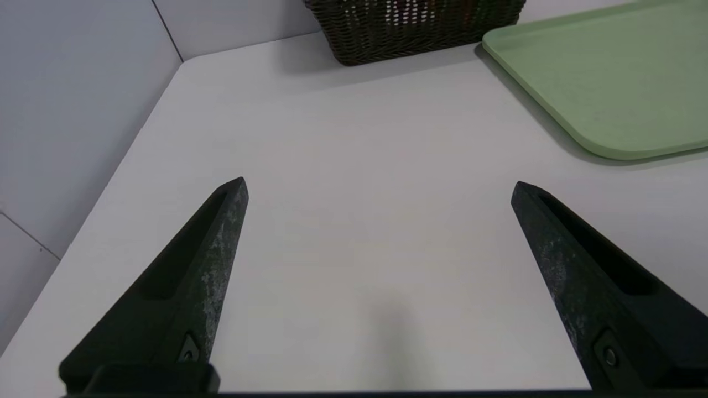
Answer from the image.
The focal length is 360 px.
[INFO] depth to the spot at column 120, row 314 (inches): 2.8
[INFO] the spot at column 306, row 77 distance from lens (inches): 17.7
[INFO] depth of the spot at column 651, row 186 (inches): 9.5
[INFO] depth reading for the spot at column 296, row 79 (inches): 17.8
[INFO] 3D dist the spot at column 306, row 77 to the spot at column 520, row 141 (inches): 10.7
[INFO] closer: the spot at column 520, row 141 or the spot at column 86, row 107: spot at column 520, row 141
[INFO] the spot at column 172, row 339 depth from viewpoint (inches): 2.7
